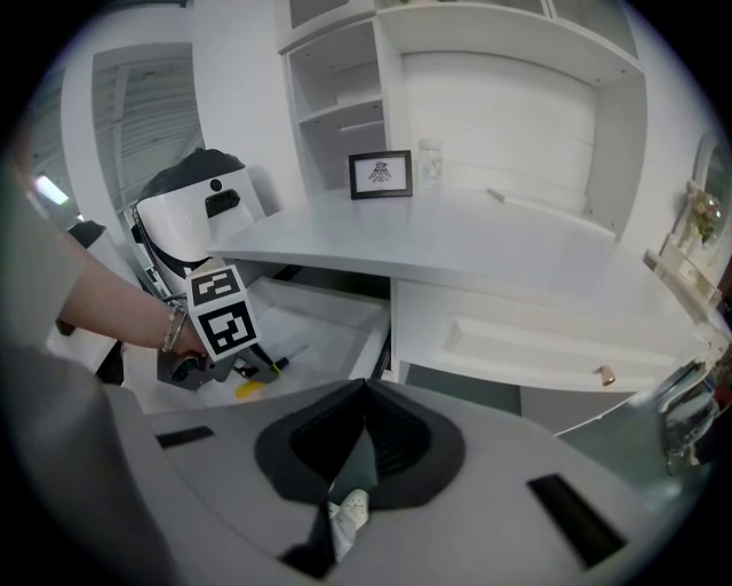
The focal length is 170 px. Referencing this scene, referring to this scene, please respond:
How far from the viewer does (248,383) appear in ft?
0.829

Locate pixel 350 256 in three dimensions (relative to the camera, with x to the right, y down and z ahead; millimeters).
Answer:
(-16, -35, 155)

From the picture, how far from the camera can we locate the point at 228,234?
57.9 cm

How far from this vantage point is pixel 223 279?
167 millimetres

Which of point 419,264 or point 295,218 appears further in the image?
point 295,218

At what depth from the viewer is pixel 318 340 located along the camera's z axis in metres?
0.330

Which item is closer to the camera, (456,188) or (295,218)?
(295,218)

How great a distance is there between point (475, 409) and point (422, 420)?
0.028 meters

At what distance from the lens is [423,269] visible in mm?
133

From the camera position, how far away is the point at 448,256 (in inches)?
5.58

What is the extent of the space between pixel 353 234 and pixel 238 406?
194 millimetres

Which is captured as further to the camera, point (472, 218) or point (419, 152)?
point (419, 152)

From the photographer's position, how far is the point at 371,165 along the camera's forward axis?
0.357m

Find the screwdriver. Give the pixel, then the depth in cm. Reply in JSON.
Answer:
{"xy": [281, 363], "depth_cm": 27.8}

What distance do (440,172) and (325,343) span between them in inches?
21.21

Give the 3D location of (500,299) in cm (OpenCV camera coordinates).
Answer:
(11.1, 0.4, 12.4)

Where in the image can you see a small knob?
(605, 374)

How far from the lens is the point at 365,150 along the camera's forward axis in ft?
1.805

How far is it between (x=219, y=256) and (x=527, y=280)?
434 mm
